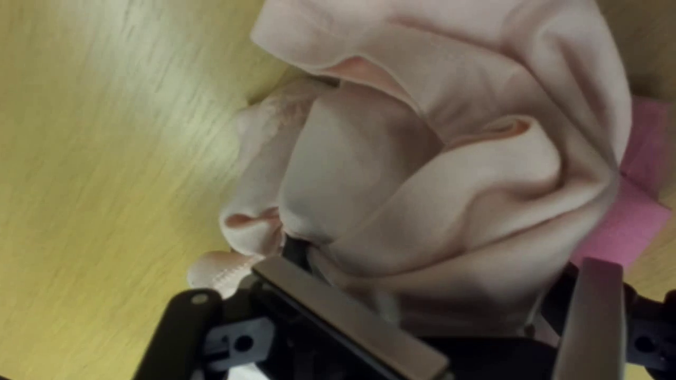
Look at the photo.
A straight line from the surface at (399, 46) to the surface at (283, 283) would be 8.0 cm long.
Looking at the surface at (177, 70) and the surface at (607, 96), what sits nearer the lens is the surface at (607, 96).
The surface at (399, 46) appears at a camera distance of 12.1 cm.
